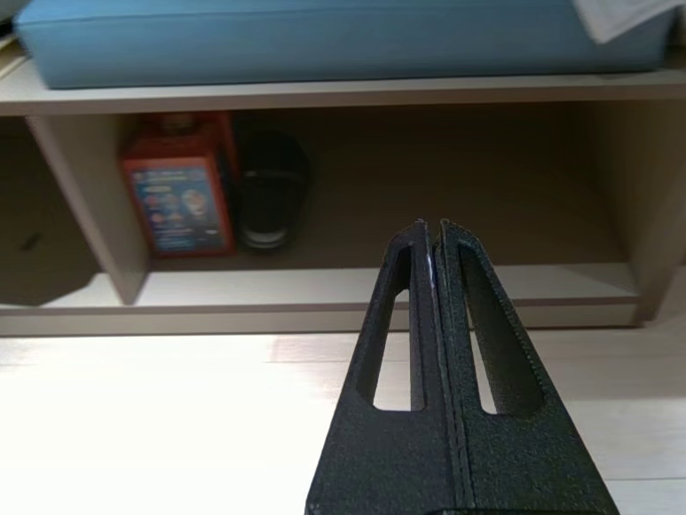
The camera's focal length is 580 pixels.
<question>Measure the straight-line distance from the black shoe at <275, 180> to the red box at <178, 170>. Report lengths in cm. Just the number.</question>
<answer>18.5</answer>
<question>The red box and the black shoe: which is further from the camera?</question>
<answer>black shoe</answer>
